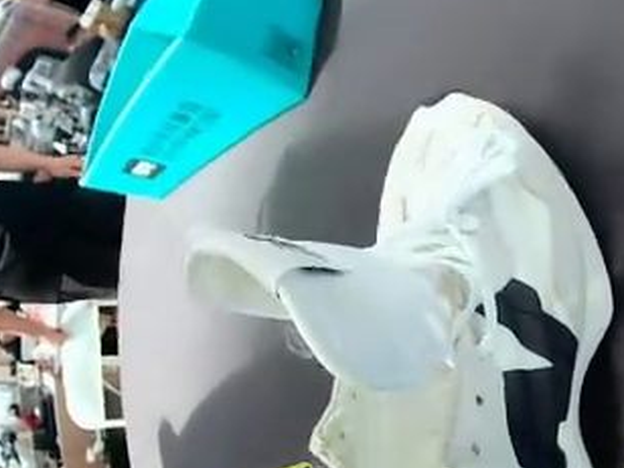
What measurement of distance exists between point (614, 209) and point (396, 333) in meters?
0.15

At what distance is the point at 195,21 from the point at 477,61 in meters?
0.23

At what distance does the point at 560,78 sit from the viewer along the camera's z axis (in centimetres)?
21.7

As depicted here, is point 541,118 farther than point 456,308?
Yes

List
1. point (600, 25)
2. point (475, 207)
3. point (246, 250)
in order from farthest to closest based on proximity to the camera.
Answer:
point (600, 25) > point (475, 207) > point (246, 250)

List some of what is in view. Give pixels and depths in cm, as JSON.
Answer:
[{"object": "shoe", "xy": [452, 408], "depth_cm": 11.8}]

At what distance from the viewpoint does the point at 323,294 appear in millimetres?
98

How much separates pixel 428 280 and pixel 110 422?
1.64 meters

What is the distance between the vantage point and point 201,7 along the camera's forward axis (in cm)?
32.5

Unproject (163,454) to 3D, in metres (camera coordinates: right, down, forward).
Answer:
(-0.255, 0.309, 0.571)

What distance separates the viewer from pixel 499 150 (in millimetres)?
170

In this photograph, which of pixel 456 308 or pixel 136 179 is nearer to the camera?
pixel 456 308

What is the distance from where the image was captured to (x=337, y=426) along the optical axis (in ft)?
0.49

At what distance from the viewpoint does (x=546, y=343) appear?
0.15 metres

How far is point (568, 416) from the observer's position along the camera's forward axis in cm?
14.9

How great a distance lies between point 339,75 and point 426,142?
0.648 feet

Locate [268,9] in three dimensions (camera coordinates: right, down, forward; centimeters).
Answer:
(-6.0, -21.7, 37.8)

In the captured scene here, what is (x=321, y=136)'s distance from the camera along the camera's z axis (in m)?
0.37
